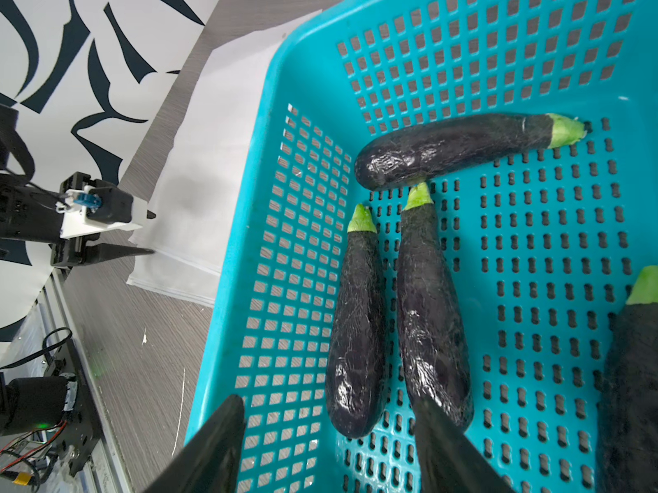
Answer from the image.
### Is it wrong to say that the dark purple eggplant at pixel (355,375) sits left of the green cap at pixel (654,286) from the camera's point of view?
no

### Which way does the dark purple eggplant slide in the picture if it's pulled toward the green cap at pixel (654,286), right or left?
right

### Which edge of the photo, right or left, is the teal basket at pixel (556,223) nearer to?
right

